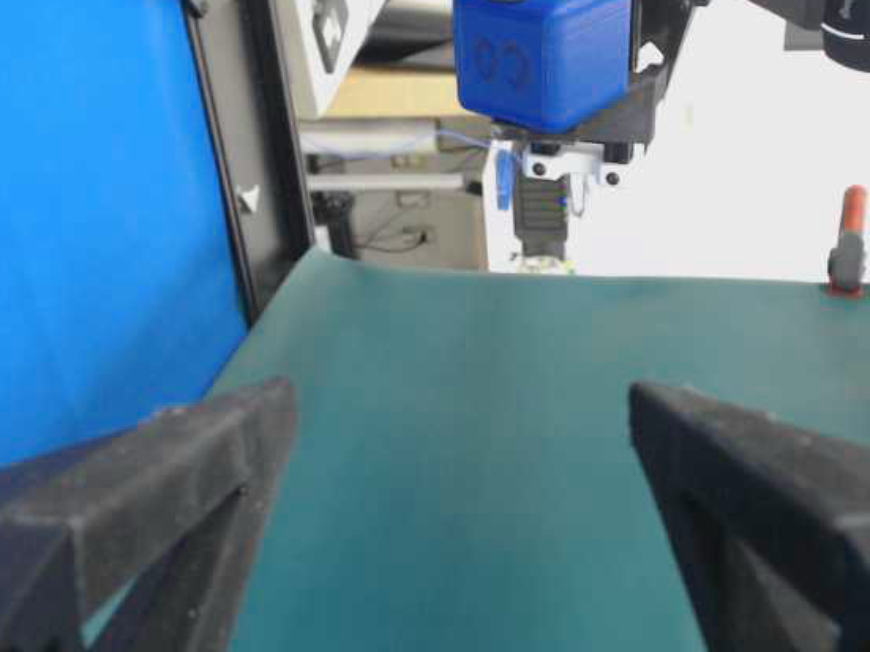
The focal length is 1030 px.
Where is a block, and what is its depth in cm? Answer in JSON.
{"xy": [543, 44], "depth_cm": 29.3}
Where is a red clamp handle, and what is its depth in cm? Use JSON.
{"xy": [855, 209], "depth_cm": 96.5}
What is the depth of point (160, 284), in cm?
70.2
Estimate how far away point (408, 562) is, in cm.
65.2
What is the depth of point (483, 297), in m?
0.929
